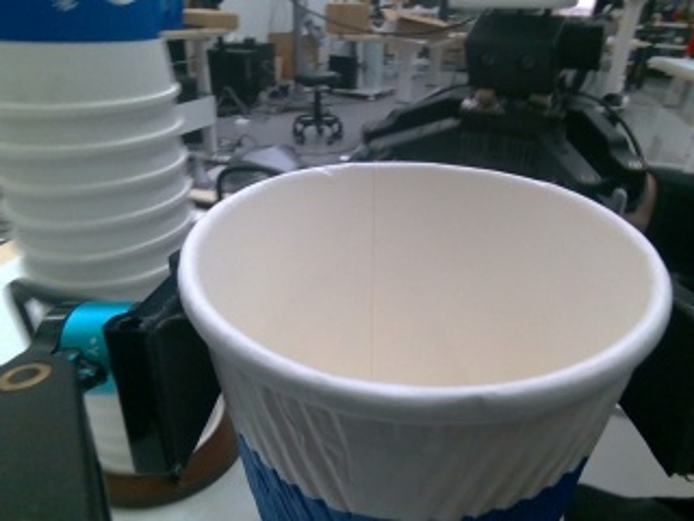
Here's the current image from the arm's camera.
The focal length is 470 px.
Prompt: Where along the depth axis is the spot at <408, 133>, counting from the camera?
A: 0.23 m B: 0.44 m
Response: A

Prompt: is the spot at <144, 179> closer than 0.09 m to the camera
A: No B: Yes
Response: A

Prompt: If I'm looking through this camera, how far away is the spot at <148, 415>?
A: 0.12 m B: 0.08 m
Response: B

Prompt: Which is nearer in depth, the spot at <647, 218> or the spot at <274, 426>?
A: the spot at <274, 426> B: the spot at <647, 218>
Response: A

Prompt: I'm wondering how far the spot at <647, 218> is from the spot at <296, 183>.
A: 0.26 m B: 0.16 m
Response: A

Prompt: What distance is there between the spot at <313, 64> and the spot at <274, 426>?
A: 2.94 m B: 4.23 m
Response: B

